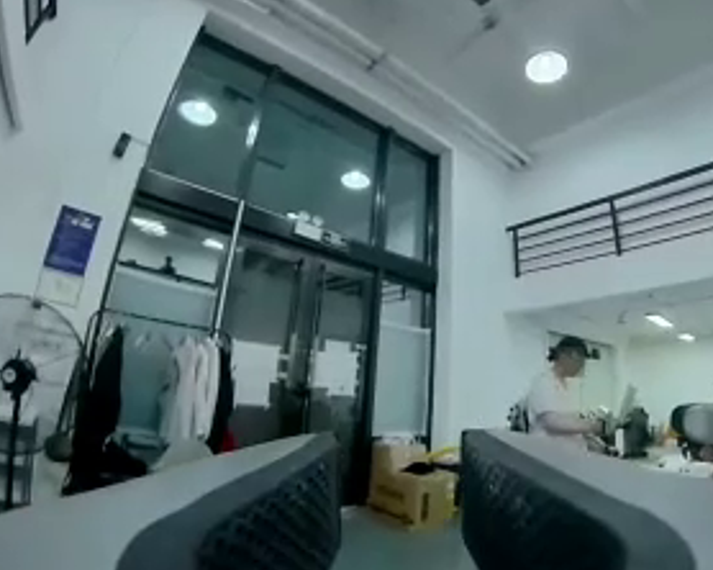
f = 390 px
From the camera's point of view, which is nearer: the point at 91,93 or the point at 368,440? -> The point at 91,93 is the nearer one.
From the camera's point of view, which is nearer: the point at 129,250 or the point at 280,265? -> The point at 129,250 is the nearer one.
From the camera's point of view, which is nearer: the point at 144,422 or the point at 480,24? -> The point at 144,422 is the nearer one.
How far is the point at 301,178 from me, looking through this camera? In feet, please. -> It's 14.2ft away.
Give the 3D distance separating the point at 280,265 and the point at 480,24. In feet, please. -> Around 14.0ft, point to point.
